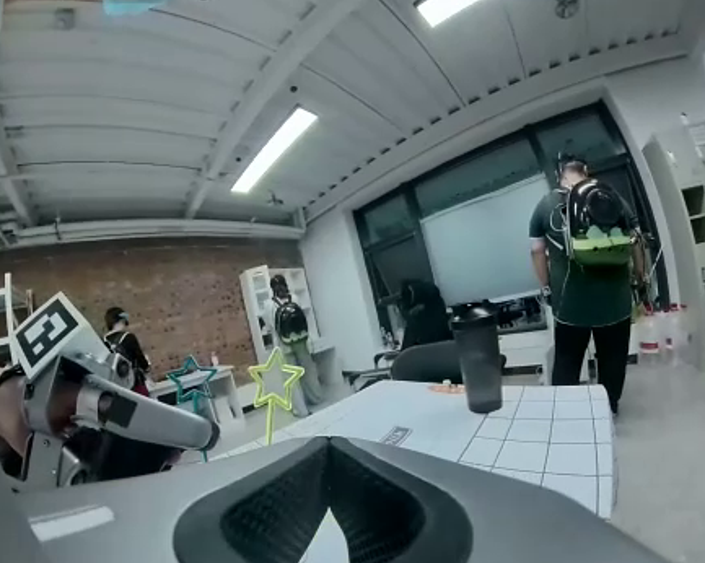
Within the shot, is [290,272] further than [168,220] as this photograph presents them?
Yes

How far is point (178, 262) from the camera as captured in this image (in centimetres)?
277.5

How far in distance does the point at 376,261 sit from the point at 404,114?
6.606 feet

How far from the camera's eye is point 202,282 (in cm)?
295.3

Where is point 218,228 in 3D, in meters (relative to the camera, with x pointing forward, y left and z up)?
(2.933, 1.711, 0.726)

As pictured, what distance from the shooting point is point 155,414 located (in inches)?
4.94

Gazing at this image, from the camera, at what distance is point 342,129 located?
2447 millimetres

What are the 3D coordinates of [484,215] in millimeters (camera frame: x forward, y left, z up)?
(2801, -1574, 811)

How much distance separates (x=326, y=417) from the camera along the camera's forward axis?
1.793 ft

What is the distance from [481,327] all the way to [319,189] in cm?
356.3

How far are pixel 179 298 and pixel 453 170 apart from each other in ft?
12.55

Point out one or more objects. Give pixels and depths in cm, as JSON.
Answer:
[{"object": "yellow star stick", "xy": [275, 378], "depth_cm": 289.9}]

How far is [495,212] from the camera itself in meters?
2.72

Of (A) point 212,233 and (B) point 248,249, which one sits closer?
(A) point 212,233

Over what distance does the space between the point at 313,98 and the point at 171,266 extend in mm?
2533

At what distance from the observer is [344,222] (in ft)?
12.11

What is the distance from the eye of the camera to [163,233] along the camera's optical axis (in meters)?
2.52
